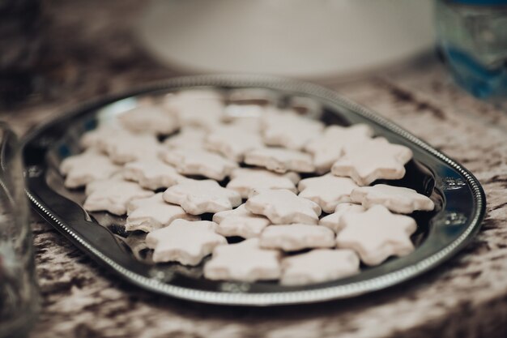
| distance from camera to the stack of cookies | 710 mm |
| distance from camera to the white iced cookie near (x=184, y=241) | 640 mm |
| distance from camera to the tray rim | 591 mm |
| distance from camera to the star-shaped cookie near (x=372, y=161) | 710 mm |
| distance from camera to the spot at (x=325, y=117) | 834 mm |
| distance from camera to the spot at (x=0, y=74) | 915 mm |
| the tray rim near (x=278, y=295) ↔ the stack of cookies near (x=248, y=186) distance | 135 mm |
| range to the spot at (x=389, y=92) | 927 mm |
